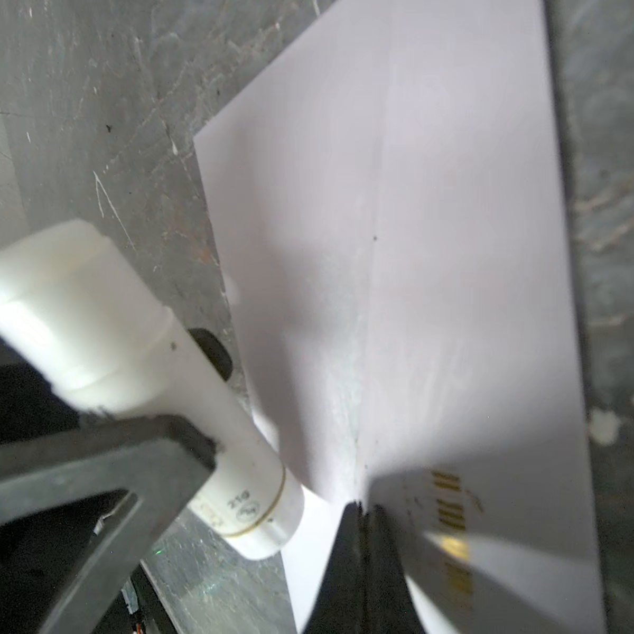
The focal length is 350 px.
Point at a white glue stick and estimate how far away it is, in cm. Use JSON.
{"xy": [59, 294], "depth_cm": 5.9}
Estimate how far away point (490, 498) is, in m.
0.072
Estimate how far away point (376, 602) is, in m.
0.061
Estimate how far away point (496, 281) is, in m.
0.063
